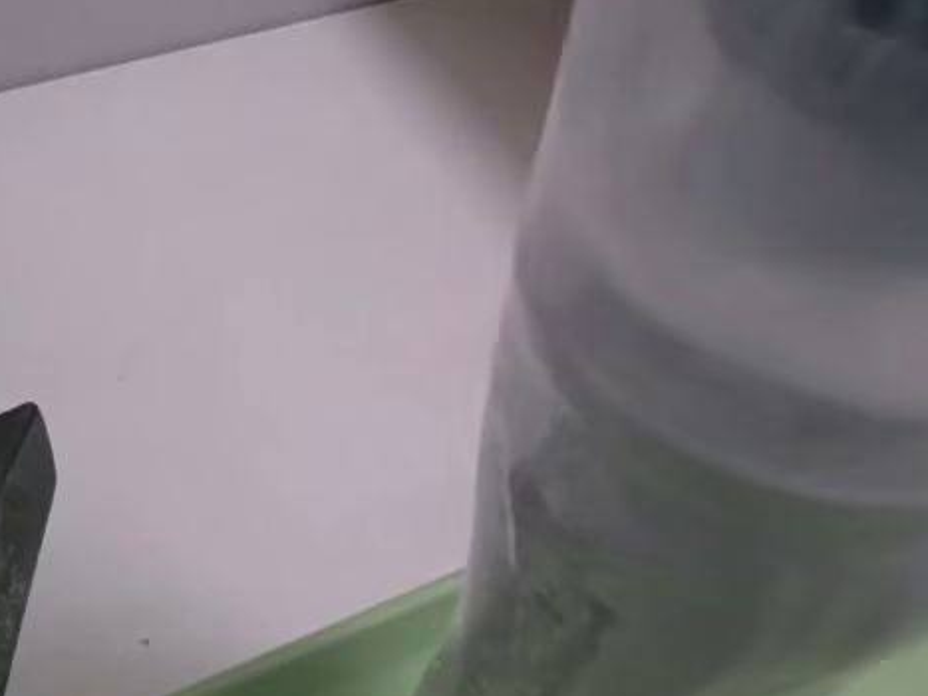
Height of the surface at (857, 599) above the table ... 10.6 cm
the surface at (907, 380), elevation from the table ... 12.6 cm
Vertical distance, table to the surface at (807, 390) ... 12.4 cm
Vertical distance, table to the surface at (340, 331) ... 0.0 cm
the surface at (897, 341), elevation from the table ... 12.8 cm
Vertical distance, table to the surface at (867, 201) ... 13.5 cm
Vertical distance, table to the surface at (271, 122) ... 0.0 cm
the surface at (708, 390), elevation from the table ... 12.2 cm
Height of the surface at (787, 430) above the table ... 12.1 cm
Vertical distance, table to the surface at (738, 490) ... 11.5 cm
